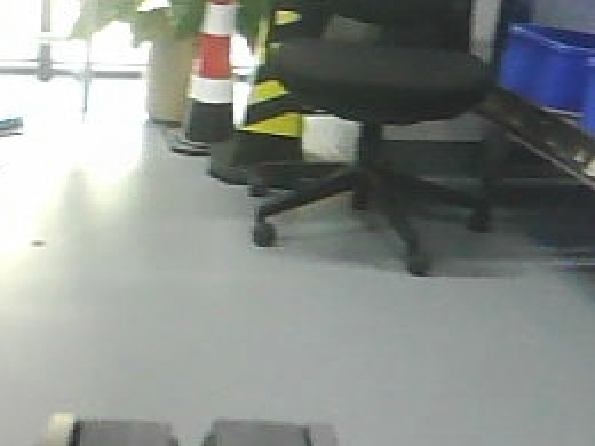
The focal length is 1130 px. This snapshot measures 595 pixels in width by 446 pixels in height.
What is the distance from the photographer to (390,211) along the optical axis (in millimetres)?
2690

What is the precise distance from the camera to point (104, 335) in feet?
7.07

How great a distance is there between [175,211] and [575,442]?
49.02 inches

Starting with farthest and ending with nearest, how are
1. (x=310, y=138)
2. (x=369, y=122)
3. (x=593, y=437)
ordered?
(x=310, y=138)
(x=369, y=122)
(x=593, y=437)

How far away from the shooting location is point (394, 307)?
2412mm

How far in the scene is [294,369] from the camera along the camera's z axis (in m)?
2.10

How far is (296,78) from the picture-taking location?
2505mm

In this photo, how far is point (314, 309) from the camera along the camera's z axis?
2.36 metres

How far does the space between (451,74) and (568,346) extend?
0.65 meters

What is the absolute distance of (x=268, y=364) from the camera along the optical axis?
6.921 feet

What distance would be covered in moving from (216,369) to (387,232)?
90.9 centimetres

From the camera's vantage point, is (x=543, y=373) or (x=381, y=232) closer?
(x=543, y=373)

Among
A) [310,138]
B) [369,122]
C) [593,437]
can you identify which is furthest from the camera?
[310,138]

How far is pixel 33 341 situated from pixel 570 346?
1.06m

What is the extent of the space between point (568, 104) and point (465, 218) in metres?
0.44

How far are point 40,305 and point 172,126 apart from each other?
1442 millimetres

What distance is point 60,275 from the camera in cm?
240.3

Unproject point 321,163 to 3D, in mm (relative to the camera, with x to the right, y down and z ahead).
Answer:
(63, -158, 3009)

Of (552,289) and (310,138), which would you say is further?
(310,138)

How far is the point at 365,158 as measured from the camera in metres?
2.77

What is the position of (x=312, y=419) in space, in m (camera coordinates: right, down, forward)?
(0.026, 0.335, 1.928)

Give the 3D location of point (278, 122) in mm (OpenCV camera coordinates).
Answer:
(-54, -280, 3135)
